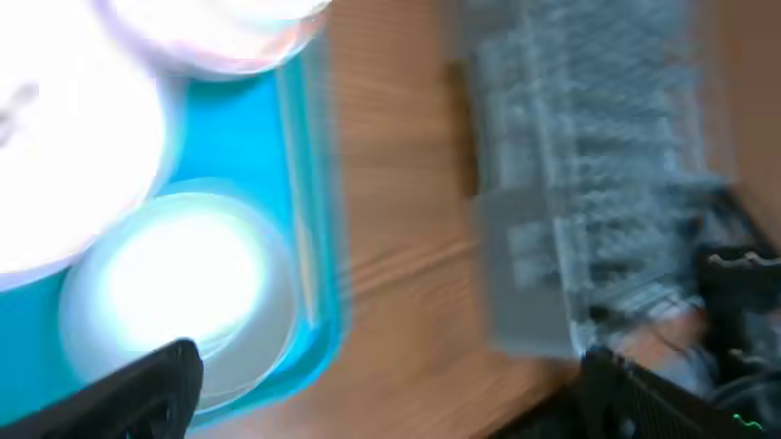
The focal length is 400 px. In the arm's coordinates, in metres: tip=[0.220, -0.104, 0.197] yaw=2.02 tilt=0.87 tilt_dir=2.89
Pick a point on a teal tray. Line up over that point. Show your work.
Teal tray: at (256, 122)
Spot straight below the gripper: (199, 312)
Offset right in the picture ≈ 0.029 m
Offset up in the picture ≈ 0.137 m
Picture right, in the arm's axes = (cos(yaw), sin(yaw)) = (cos(2.02), sin(2.02)) = (-0.434, 0.901)
Picture up, in the arm's axes = (-sin(yaw), cos(yaw)) = (-0.901, -0.434)
Move = offset right × picture right + offset up × picture up = 0.029 × (-0.434, 0.901) + 0.137 × (-0.901, -0.434) = (-0.136, -0.033) m
Target = tip + move = (0.220, -0.104) + (-0.136, -0.033) = (0.084, -0.137) m
Length of the move = √((-0.136)² + (-0.033)²) = 0.140 m
Lined up before the move (within 0.02 m)? 0.140 ≥ 0.02, so no
